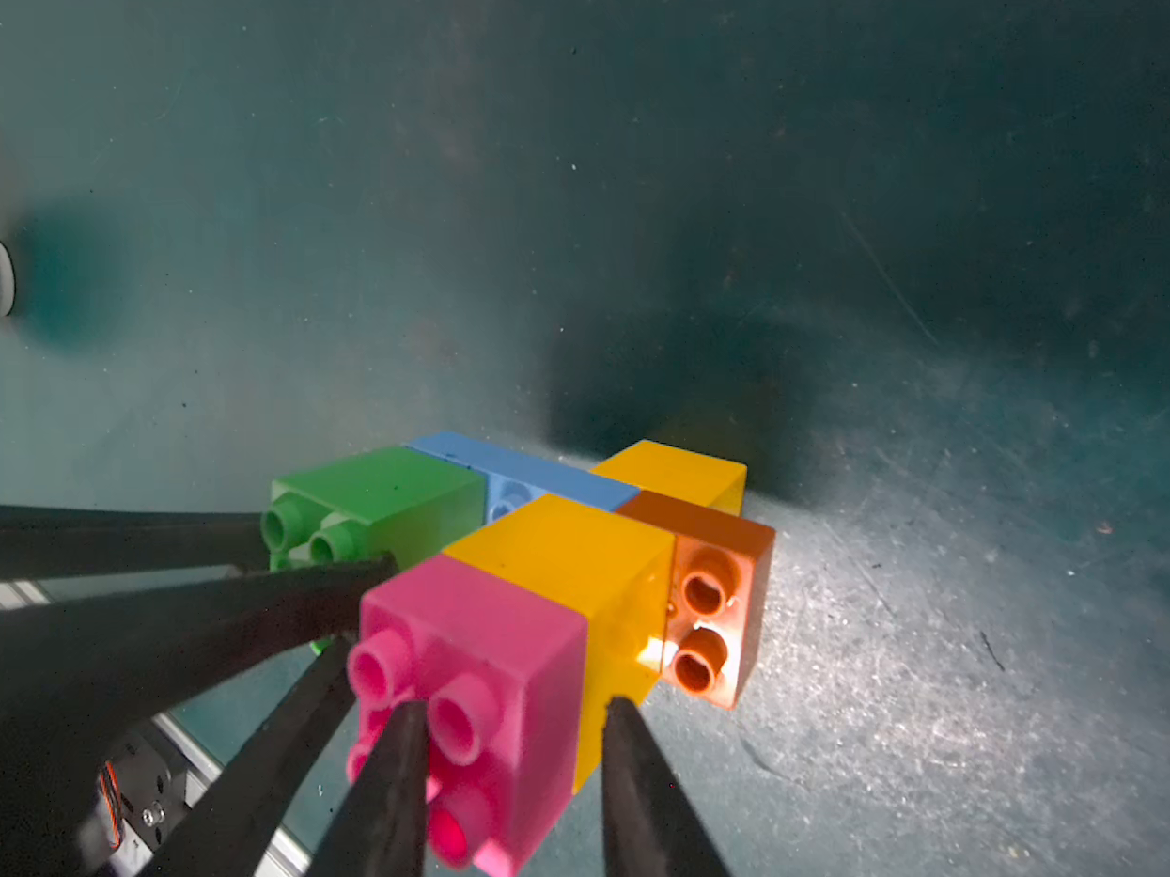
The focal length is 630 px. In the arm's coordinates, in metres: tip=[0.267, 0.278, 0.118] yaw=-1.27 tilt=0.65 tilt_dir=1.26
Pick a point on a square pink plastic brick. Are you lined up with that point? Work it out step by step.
Square pink plastic brick: pixel (490, 608)
Going straight down, the gripper lands at: (502, 742)
Offset right in the picture ≈ -0.004 m
Offset up in the picture ≈ 0.016 m
Picture right, in the arm's axes = (cos(yaw), sin(yaw)) = (cos(-1.27), sin(-1.27)) = (0.296, -0.955)
Picture up, in the arm's axes = (-sin(yaw), cos(yaw)) = (0.955, 0.296)
Move = offset right · picture right + offset up · picture up = -0.004 · (0.296, -0.955) + 0.016 · (0.955, 0.296) = (0.014, 0.009) m
New position = tip + move = (0.267, 0.278) + (0.014, 0.009) = (0.281, 0.287) m
Length of the move = √(0.014² + 0.009²) = 0.017 m
Lined up (within 0.02 m)? 0.017 < 0.02, so yes
